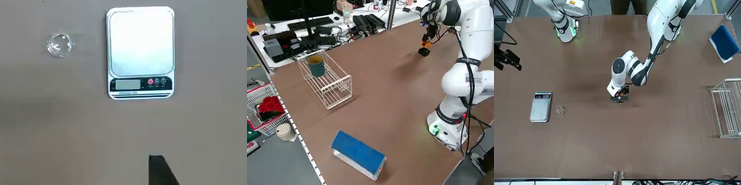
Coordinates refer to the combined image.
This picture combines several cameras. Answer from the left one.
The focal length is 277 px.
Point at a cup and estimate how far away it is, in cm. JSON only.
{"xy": [59, 45], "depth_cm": 62.5}
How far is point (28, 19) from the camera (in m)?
0.62
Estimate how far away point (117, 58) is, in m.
0.60
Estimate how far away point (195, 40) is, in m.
0.62
